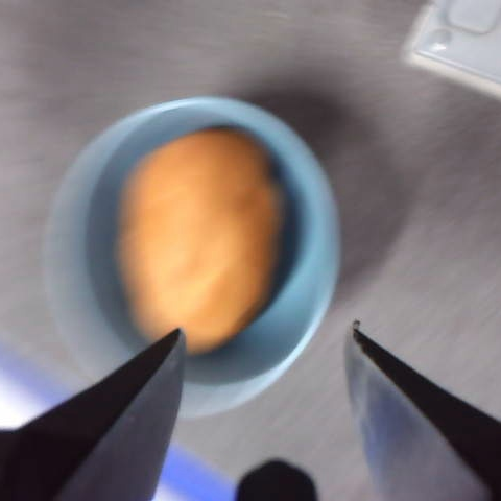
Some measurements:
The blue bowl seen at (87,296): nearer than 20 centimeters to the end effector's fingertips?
Yes

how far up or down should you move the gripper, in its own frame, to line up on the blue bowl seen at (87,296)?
Down 2.5 centimeters

